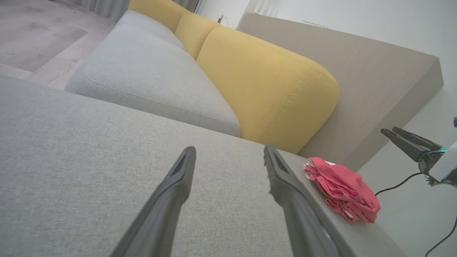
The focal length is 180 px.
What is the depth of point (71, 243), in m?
0.13
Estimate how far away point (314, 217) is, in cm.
6.1
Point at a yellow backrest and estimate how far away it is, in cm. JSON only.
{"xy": [278, 88], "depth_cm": 66.6}
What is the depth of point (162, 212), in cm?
6.4
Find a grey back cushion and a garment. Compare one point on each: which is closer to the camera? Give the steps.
Grey back cushion: at (141, 74), depth ≈ 53.8 cm
Garment: at (351, 200), depth ≈ 36.5 cm
Comparison: 36.5 < 53.8
Answer: garment
